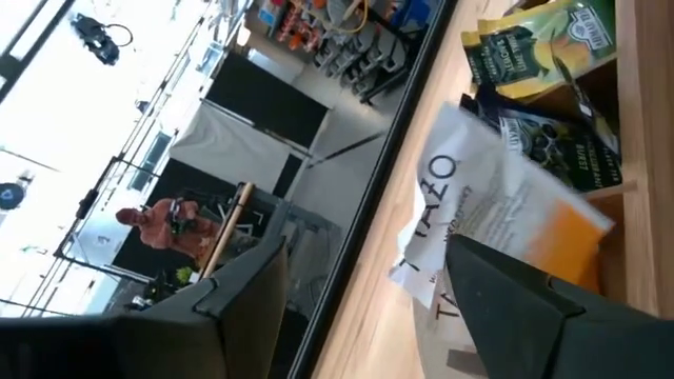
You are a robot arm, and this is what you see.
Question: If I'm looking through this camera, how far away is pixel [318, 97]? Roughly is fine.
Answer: 4.8 meters

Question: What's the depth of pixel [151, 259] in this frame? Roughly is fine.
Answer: 3.5 meters

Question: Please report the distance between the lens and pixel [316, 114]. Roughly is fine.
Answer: 4.8 meters

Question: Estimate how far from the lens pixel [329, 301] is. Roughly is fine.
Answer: 0.4 meters

